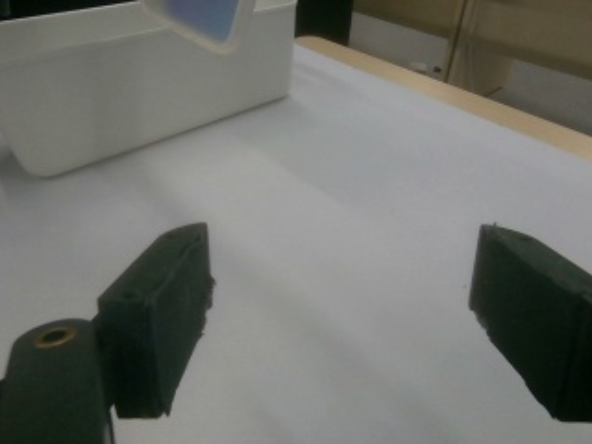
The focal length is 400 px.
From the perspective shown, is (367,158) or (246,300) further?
(367,158)

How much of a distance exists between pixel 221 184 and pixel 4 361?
175 mm

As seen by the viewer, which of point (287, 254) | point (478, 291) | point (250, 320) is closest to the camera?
point (478, 291)

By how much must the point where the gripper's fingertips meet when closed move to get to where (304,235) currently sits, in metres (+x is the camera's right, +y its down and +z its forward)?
(-0.005, 0.001, 0.161)

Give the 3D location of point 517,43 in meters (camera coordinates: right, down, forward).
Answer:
(0.755, -0.609, 1.347)

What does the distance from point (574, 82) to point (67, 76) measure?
2445 millimetres

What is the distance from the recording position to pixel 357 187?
31.4 cm

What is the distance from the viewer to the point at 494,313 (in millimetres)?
88

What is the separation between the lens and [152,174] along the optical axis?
326mm

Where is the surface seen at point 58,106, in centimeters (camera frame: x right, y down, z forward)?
(-17.3, -8.4, 29.4)

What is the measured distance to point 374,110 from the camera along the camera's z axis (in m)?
0.414

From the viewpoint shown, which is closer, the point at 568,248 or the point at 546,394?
the point at 546,394

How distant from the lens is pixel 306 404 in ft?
0.614

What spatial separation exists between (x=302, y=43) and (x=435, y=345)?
55.6 centimetres

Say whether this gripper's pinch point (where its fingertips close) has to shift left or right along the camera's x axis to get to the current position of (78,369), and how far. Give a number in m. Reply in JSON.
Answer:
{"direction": "left", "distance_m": 0.042}

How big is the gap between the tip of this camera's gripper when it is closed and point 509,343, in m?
0.048

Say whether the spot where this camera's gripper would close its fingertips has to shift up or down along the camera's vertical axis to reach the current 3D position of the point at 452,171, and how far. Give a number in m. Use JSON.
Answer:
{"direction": "up", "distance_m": 0.051}

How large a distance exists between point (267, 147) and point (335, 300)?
0.175m

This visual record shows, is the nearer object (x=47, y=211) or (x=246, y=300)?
(x=246, y=300)

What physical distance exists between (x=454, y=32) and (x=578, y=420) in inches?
68.50

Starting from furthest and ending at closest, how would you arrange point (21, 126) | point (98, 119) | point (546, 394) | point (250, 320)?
point (98, 119)
point (21, 126)
point (250, 320)
point (546, 394)

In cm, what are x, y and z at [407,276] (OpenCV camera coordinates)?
(6.9, 3.4, 24.5)

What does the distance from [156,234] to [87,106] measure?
0.119 m

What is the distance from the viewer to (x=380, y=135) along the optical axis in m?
0.373

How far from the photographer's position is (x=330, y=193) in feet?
1.012

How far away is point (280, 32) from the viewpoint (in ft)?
1.238

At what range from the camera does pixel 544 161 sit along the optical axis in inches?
13.36
